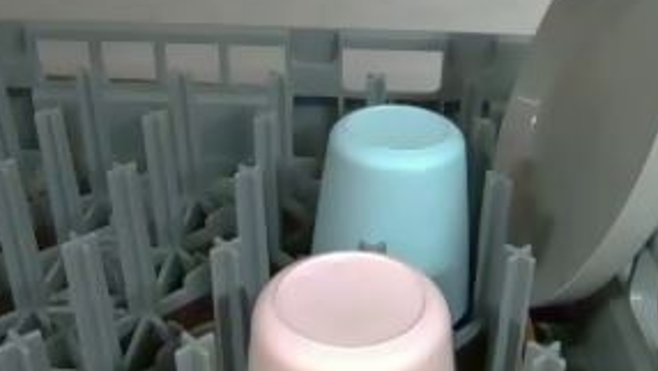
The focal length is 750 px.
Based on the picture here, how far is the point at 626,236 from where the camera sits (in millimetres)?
252

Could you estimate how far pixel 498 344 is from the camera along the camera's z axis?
0.283 m

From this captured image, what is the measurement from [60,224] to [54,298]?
0.148 ft

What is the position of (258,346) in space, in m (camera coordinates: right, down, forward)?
(-0.019, 0.045, 0.209)

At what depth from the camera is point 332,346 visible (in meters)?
0.199

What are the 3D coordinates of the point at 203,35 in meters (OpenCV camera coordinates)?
(-0.074, -0.090, 0.458)

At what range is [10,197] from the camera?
0.333 m

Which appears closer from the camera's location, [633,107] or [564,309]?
[633,107]

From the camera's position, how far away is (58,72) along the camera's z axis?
486mm

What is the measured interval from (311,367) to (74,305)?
0.405 feet

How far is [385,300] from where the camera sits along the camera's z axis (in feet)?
0.709

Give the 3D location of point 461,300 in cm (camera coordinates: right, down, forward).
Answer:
(6.0, 5.1, 33.1)

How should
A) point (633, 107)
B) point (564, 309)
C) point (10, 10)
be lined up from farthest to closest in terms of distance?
1. point (10, 10)
2. point (564, 309)
3. point (633, 107)

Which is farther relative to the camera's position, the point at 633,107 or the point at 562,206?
the point at 562,206

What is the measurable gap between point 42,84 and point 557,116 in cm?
31.3

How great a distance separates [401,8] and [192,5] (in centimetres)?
16.9

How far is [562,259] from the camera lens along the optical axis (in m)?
0.326

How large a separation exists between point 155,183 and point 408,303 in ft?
0.658

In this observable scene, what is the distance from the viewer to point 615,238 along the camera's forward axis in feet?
0.829

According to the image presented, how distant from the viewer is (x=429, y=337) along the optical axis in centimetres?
20.4

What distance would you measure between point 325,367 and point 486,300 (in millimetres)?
162

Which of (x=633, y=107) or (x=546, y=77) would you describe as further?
(x=546, y=77)

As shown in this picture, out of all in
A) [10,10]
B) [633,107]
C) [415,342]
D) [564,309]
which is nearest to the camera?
[415,342]
